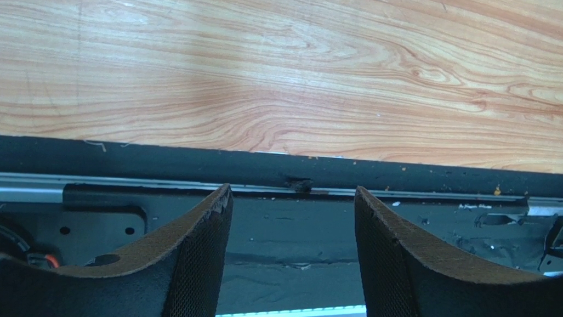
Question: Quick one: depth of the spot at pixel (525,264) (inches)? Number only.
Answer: 15.2

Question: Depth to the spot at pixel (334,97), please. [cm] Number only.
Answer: 25.6

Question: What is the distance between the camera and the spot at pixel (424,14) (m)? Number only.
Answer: 0.243

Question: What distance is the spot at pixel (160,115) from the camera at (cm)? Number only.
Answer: 23.4

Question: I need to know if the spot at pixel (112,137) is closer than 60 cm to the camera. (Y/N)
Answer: Y

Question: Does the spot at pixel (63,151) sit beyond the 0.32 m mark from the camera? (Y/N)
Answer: N

